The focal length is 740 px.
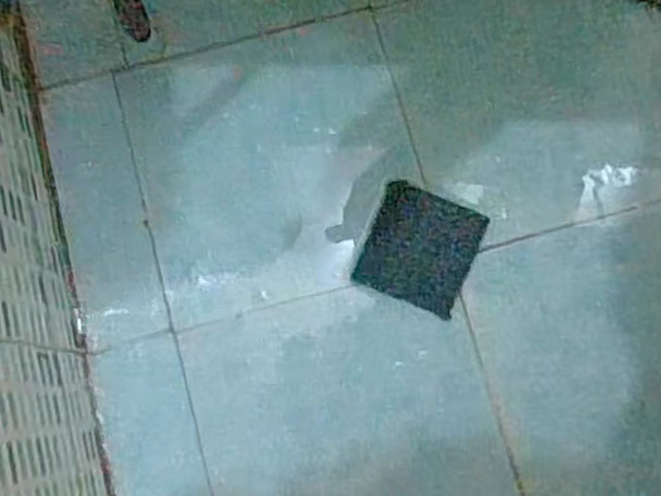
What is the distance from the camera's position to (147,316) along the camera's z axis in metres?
0.524

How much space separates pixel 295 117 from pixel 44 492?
1.036 feet

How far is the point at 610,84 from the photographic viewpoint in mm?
577

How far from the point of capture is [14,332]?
16.00 inches

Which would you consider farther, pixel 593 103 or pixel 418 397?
pixel 593 103

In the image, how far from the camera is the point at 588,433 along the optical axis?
514 millimetres

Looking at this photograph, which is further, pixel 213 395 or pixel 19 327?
pixel 213 395

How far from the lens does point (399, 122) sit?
0.562 metres

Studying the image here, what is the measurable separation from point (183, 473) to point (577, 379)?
0.918ft

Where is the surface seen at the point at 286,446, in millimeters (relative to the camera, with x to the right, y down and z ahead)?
(-30, 137, 508)

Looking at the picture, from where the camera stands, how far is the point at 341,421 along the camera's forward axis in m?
0.515

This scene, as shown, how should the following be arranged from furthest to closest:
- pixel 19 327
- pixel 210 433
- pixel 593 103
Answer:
pixel 593 103
pixel 210 433
pixel 19 327

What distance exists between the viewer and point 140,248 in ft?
1.762

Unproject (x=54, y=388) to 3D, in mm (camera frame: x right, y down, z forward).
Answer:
(-170, 86, 449)

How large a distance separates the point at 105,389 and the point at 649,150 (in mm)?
435

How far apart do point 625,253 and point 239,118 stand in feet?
0.986

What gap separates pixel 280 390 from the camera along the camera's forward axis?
0.516 meters

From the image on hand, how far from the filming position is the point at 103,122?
550mm

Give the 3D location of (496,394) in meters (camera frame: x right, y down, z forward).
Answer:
(0.116, 0.102, 0.519)

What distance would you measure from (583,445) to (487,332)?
0.323 feet

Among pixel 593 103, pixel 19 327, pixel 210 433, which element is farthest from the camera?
pixel 593 103

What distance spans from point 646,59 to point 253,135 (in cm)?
31.0

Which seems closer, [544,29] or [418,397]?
[418,397]
